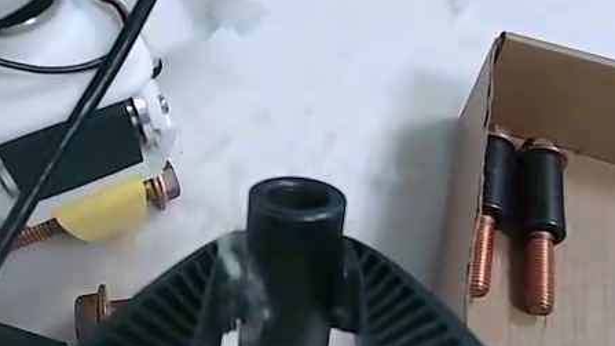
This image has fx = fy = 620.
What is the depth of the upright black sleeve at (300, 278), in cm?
12.7
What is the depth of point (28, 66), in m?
0.153
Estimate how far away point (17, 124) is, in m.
0.159
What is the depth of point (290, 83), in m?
0.293
